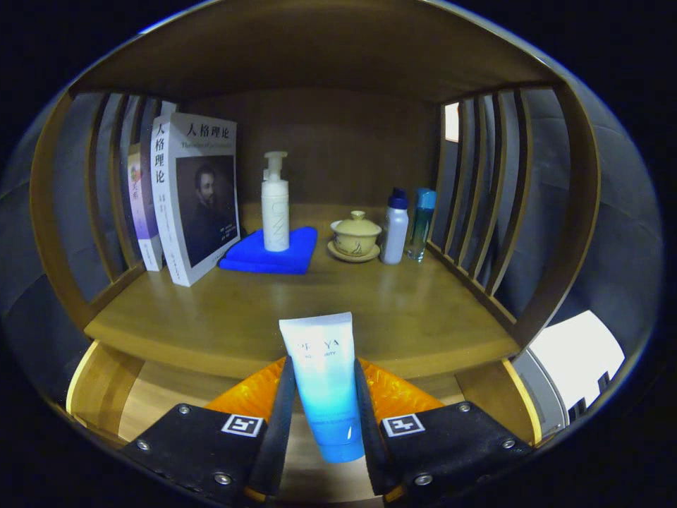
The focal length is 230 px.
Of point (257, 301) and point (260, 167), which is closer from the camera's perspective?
point (257, 301)

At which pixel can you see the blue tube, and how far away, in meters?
(324,384), 0.114 meters

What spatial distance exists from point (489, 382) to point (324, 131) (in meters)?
0.53

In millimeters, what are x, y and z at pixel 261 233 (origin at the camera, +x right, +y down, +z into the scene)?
(-149, -46, 429)

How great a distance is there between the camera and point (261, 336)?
20.6 cm

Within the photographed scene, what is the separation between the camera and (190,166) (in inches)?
9.18

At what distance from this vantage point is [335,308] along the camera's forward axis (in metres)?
0.26

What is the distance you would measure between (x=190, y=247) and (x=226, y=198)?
0.416 feet

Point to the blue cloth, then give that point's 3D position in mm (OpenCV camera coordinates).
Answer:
[271,257], at (-100, 6, 332)

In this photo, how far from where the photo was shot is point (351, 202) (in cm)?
45.9

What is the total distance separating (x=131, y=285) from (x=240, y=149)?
34.5 centimetres

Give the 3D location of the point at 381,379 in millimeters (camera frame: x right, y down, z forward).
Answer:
(24, 77, 106)

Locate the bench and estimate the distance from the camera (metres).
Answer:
(204, 317), 0.218 metres

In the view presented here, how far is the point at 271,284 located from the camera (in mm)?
299

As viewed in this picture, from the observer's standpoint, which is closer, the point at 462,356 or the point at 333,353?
the point at 333,353

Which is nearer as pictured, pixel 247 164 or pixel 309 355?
pixel 309 355

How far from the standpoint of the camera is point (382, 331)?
227mm

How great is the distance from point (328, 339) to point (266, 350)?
0.319 feet

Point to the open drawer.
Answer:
(98,388)

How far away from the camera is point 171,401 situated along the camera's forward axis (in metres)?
0.18

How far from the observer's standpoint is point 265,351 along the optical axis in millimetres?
189
